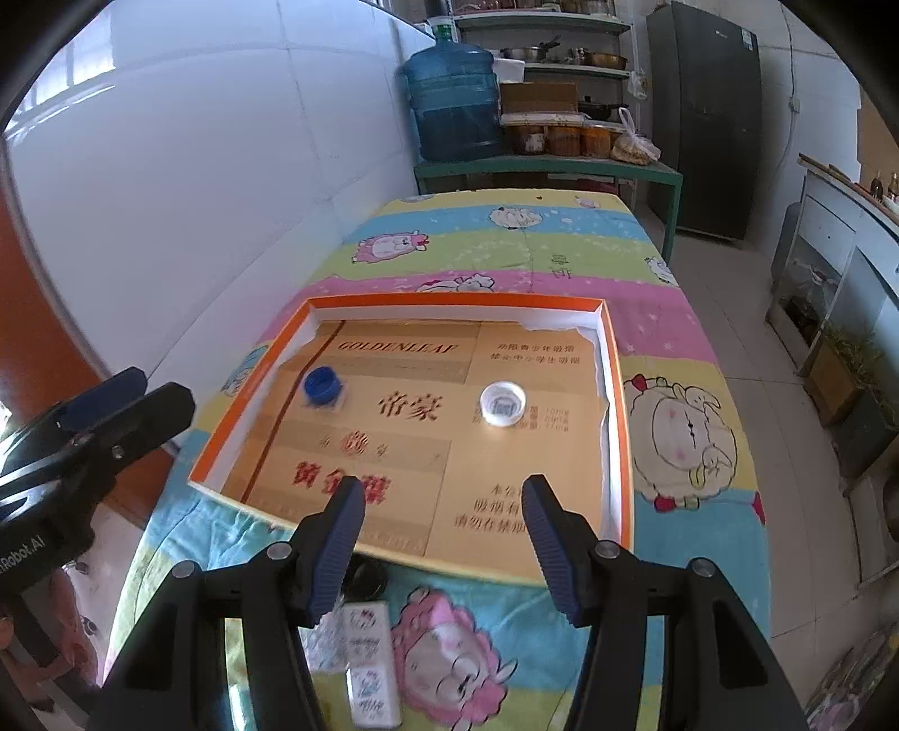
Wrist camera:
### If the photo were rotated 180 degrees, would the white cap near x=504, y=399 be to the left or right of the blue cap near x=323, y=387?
left

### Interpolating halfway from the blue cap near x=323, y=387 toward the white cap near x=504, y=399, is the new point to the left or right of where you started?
right

